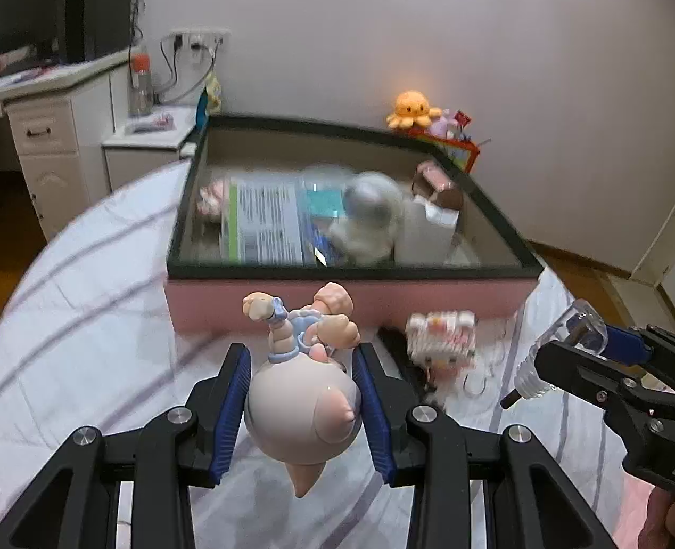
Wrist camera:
Taking depth into account, the spot at pixel (104, 175) and the white-and-pink brick cat at pixel (442, 336) are 1217 mm apart.
Of the white-and-pink brick cat at pixel (442, 336) and the pink pig figurine at pixel (303, 413), the one with the larger depth is the white-and-pink brick cat.
Checking the spot at pixel (510, 121) against the spot at pixel (104, 175), the farther from the camera turns out to be the spot at pixel (510, 121).
Of the spot at pixel (119, 59) and the spot at pixel (181, 32), the one with the larger depth is the spot at pixel (181, 32).
The spot at pixel (372, 133) sits 365 mm from the camera.
